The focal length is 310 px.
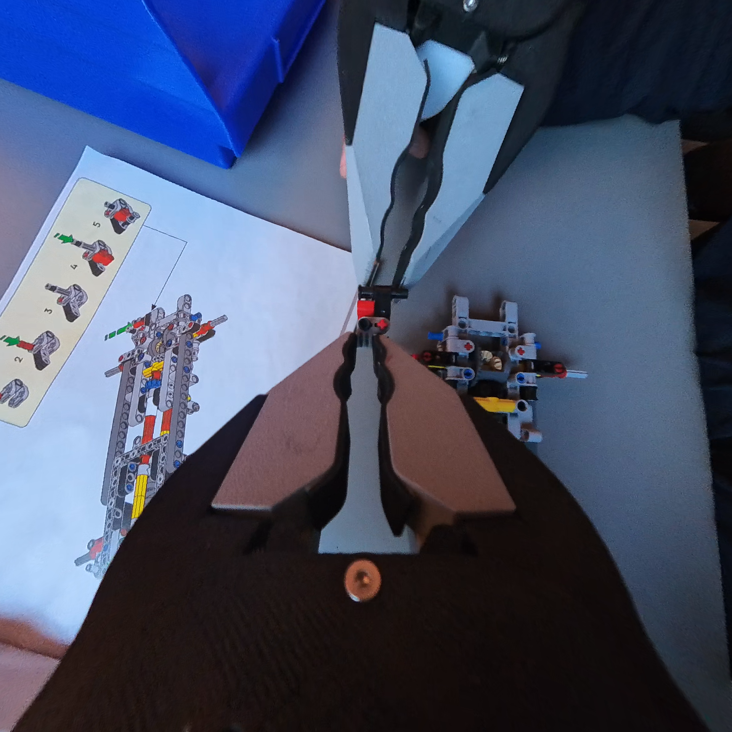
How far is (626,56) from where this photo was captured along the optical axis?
0.676 ft

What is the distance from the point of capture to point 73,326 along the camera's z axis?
17.7 cm

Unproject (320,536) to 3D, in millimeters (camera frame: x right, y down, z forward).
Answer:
(-26, 98, 176)

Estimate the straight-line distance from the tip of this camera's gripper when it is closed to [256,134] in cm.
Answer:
17.6

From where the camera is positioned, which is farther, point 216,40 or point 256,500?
point 216,40

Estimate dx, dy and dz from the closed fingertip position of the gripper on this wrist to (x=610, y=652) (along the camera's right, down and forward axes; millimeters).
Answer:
(35, 56, -108)

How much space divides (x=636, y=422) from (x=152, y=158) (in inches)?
14.55

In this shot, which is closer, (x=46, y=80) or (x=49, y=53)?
(x=49, y=53)

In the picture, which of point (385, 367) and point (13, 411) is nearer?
point (385, 367)

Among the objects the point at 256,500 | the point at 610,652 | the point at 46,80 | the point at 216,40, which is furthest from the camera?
the point at 216,40

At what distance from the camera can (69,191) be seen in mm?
188

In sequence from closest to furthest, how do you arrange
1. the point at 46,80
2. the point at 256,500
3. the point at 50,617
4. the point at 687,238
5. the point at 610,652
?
the point at 610,652 → the point at 256,500 → the point at 50,617 → the point at 46,80 → the point at 687,238

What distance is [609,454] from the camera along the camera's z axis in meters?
0.204

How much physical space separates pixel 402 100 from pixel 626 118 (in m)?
0.258

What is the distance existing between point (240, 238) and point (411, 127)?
123mm

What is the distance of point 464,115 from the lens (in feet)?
0.423

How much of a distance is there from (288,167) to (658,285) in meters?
0.285

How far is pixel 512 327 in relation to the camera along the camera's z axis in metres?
0.194

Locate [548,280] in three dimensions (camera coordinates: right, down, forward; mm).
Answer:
(131, -61, 221)

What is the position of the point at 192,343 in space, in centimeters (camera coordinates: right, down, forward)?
(-10.3, -1.4, 18.3)

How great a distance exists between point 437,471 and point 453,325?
137 mm

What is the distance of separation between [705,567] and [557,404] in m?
0.138

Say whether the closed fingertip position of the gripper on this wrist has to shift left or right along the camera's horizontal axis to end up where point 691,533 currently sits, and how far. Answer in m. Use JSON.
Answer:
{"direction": "right", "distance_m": 0.212}

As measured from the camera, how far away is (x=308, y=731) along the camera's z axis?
1.44 inches

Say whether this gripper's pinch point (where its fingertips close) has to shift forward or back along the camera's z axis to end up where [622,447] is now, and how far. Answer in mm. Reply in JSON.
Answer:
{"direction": "forward", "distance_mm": 53}

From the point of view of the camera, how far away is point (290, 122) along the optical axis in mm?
219

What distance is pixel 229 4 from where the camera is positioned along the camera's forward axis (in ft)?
0.743
